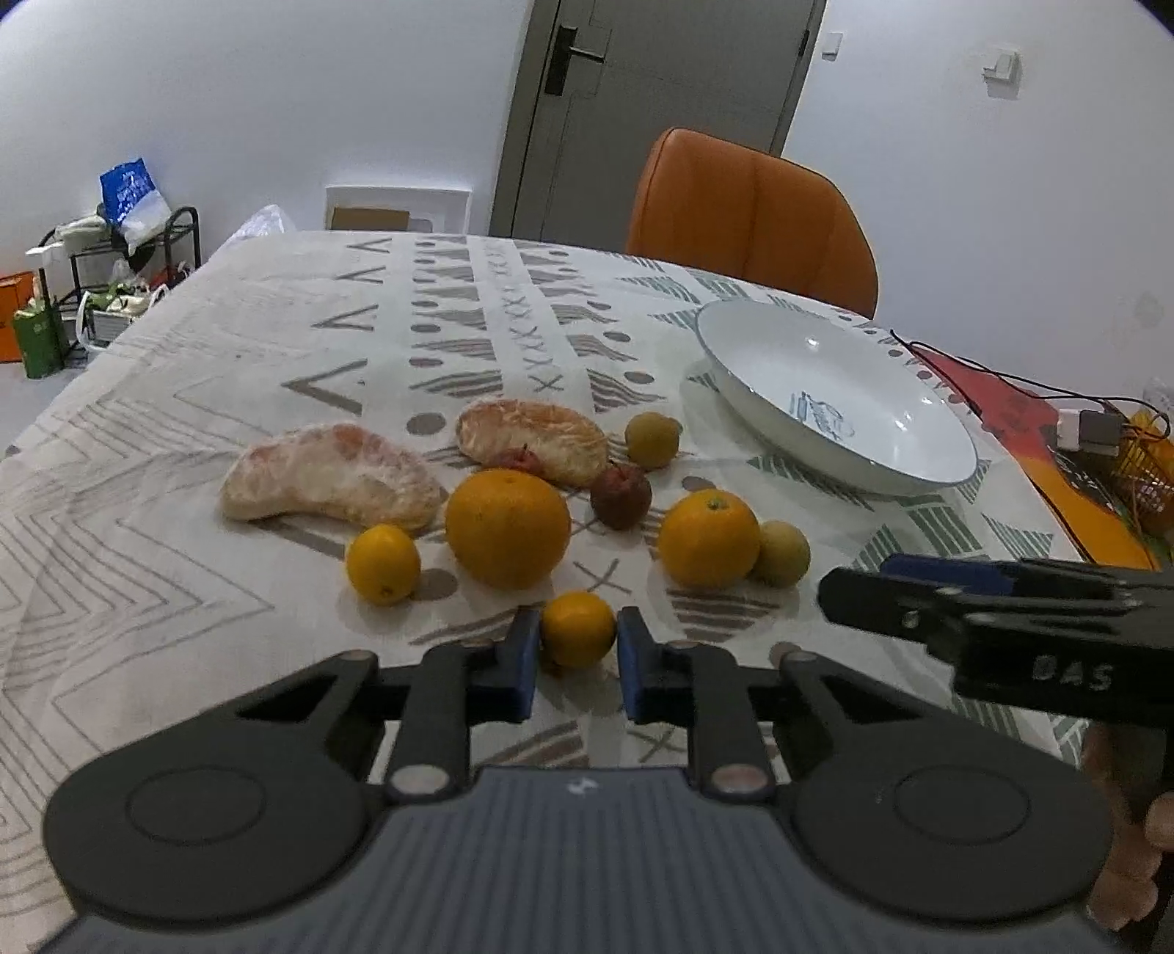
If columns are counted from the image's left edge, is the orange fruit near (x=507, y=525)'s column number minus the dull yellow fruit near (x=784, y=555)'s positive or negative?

negative

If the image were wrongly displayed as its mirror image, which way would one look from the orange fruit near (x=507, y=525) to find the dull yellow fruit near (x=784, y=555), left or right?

left

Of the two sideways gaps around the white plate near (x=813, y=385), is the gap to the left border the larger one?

yes

